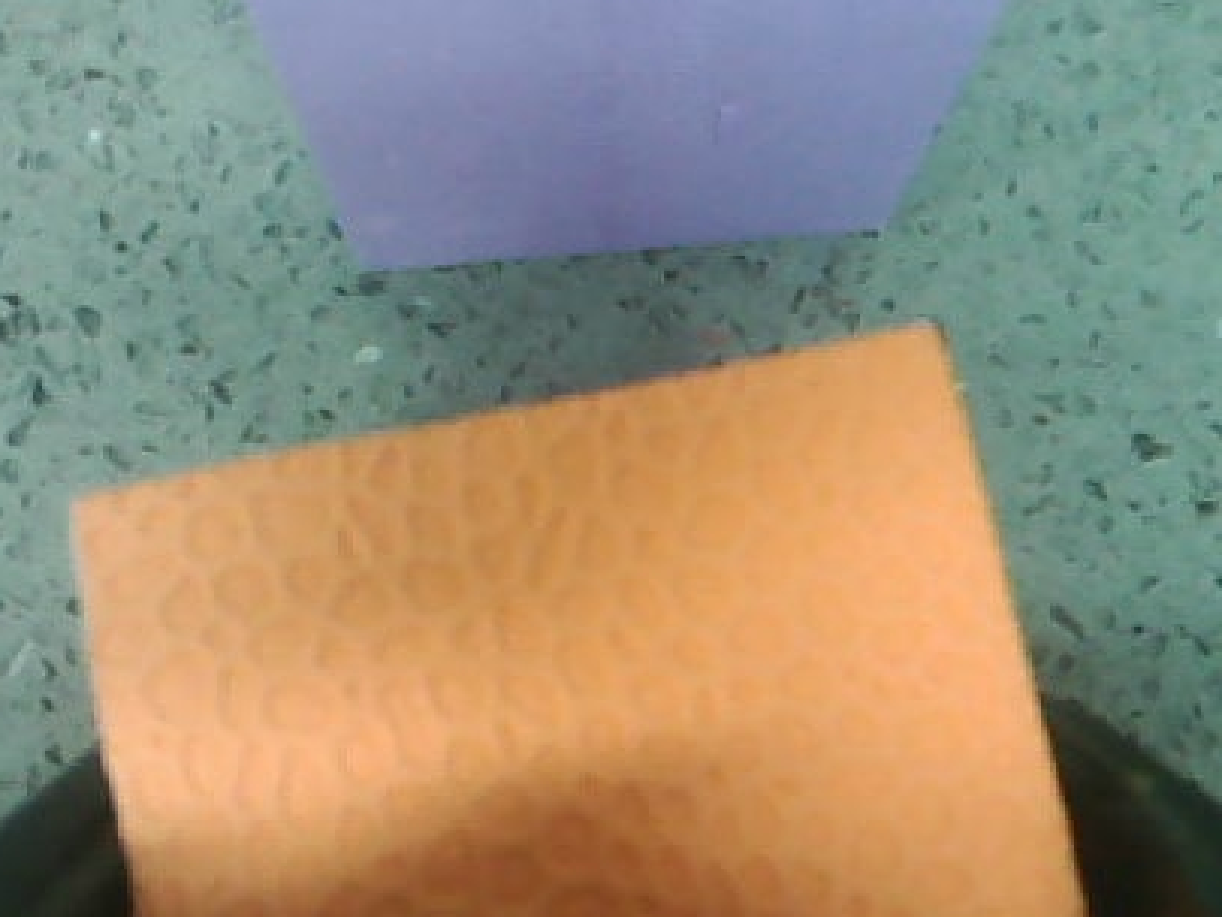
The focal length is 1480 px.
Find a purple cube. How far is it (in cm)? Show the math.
Pixel: (562, 31)
Opposite edges: (264, 37), (985, 37)
Apparent size = 985 - 264 = 721 px
True size ~ 5.7 cm
Distance from the camera = focal length * true size / apparent size = 1480 * 5.7 / 721 = 11.7 cm
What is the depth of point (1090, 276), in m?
0.163
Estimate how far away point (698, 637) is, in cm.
9.1
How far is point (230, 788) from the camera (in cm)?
8.9
